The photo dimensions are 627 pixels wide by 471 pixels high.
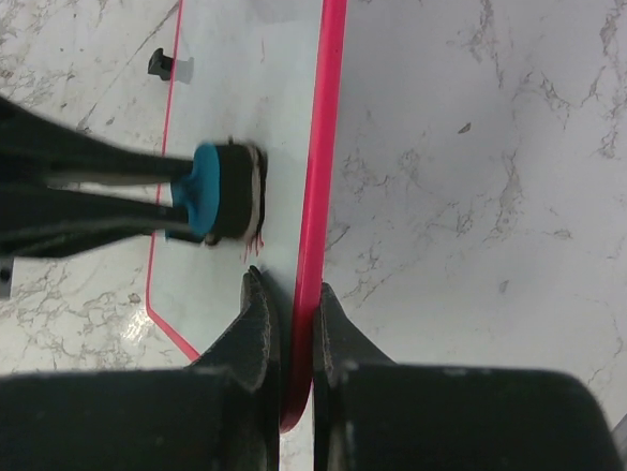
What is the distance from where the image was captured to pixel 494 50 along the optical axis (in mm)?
345

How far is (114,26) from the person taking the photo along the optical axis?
1.336 feet

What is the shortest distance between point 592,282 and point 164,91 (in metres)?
0.40

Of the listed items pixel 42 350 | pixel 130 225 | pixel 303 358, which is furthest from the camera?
pixel 42 350

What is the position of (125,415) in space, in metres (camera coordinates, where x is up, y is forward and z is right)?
(-0.014, 0.032, -0.015)

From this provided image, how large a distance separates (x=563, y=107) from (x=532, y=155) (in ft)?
0.15

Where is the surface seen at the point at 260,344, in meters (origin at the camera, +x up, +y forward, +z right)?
(-0.023, 0.089, -0.011)

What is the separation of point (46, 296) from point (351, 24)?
0.38m

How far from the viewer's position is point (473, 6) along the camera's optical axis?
13.84 inches

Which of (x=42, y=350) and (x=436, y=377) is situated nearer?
(x=436, y=377)

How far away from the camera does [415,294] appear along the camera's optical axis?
0.34 metres

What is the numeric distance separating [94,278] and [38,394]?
0.40 metres

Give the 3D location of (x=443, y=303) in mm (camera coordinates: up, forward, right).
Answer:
(-53, 333, 102)

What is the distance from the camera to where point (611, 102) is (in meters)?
0.33

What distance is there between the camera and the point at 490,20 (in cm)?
34.8

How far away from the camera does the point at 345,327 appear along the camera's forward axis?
100 millimetres

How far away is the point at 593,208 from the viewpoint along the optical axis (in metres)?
0.32

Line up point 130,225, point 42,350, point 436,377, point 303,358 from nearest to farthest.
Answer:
point 436,377, point 303,358, point 130,225, point 42,350

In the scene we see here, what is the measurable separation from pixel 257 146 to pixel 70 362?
0.33 meters

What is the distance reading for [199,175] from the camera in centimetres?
15.2

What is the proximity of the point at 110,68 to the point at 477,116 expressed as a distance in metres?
0.34

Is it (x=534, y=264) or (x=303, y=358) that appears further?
(x=534, y=264)

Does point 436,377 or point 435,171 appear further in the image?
point 435,171
